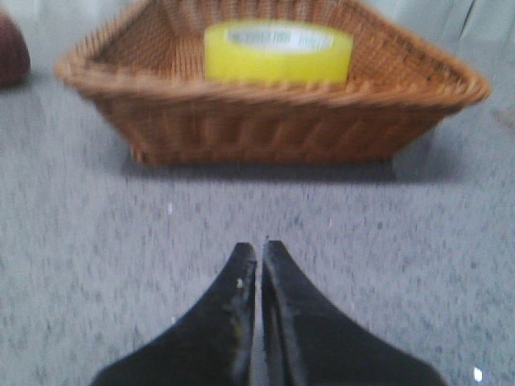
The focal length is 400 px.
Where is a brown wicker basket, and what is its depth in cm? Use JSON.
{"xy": [265, 121], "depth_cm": 22.2}
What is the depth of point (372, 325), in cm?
16.2
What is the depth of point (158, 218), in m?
0.210
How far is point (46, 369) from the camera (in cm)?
13.9
